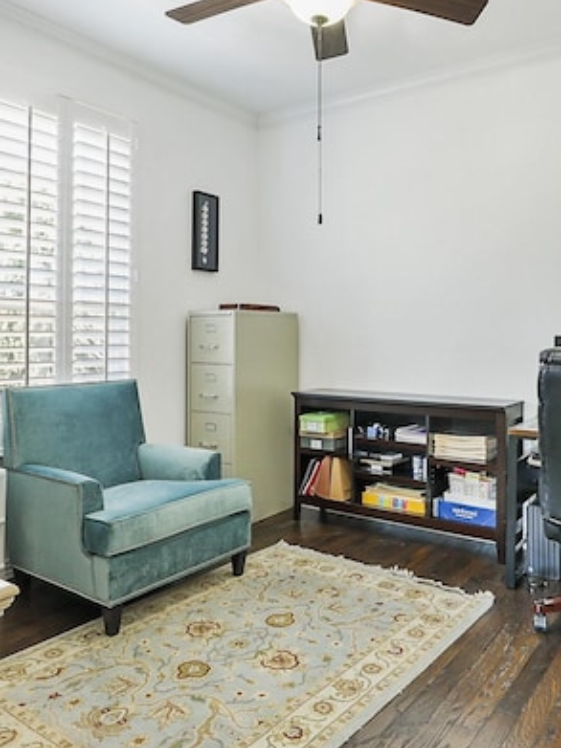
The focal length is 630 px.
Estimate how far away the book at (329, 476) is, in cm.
392.6
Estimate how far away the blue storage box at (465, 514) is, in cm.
341.4
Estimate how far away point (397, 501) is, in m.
3.686
